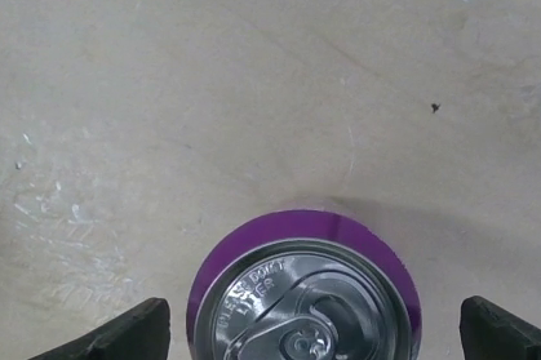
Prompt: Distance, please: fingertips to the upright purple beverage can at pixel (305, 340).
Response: About 2.5 cm

